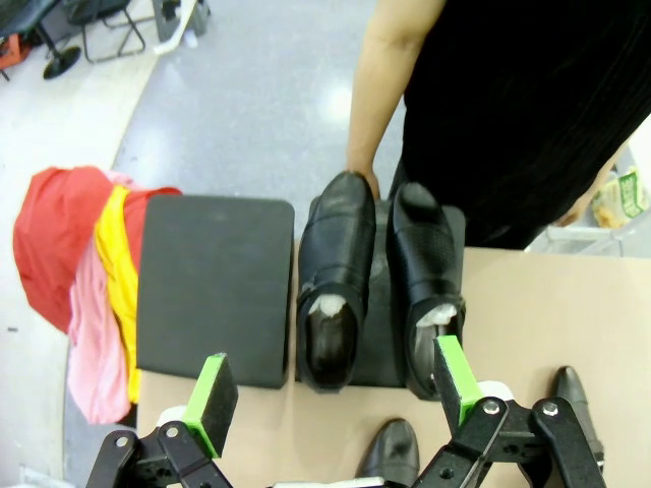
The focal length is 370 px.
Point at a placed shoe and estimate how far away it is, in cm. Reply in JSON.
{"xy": [421, 246], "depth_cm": 42.3}
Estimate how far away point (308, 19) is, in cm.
209.6
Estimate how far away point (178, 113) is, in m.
1.815
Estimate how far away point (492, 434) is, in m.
0.082
